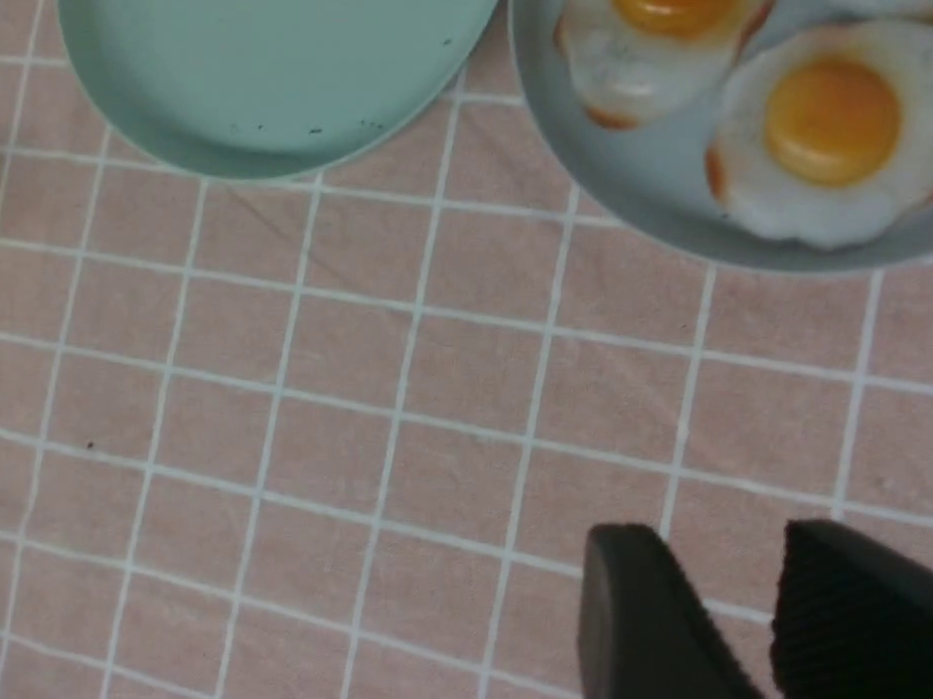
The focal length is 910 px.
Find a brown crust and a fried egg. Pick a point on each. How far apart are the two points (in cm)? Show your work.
Brown crust: pixel (715, 168), depth ~ 29.4 cm
Fried egg: pixel (843, 141), depth ~ 28.0 cm
Gap across the image ~ 3.4 cm
Depth gap = 29.4 - 28.0 = 1.4 cm
Distance = sqrt(gap across the image**2 + depth gap**2) = sqrt(3.4**2 + 1.4**2) = 3.7 cm
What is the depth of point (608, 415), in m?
0.307
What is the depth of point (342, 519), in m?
0.335
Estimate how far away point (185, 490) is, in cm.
35.7
